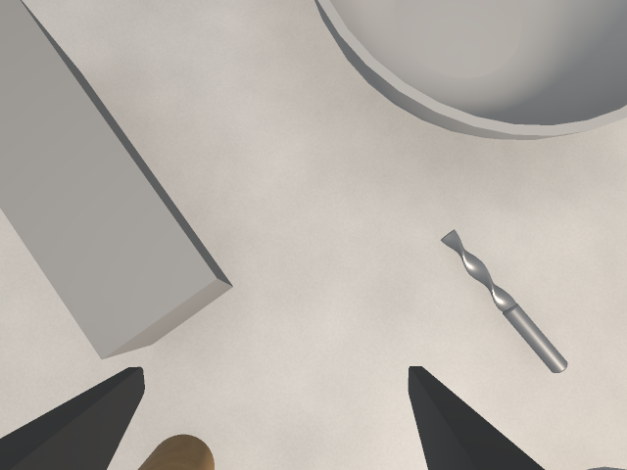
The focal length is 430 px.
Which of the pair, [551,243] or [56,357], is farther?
[551,243]

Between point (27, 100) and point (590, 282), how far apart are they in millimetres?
188

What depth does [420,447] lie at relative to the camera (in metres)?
0.144

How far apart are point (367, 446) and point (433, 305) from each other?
0.052m

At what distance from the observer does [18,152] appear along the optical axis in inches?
4.20

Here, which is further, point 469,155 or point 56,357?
point 469,155

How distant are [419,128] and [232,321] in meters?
0.098

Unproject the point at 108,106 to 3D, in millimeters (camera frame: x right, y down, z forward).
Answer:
(-73, -46, 154)

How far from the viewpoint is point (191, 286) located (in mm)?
105

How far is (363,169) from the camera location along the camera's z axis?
158 mm

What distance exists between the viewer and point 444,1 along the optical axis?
0.169 meters

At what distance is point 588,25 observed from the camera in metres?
0.161

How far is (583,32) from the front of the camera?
0.529 ft

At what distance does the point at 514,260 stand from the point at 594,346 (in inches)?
1.61

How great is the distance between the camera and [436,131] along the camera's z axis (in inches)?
6.44

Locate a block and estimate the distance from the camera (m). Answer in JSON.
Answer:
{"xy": [91, 200], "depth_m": 0.106}

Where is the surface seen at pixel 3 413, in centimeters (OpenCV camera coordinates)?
(-9.6, 5.6, 13.5)
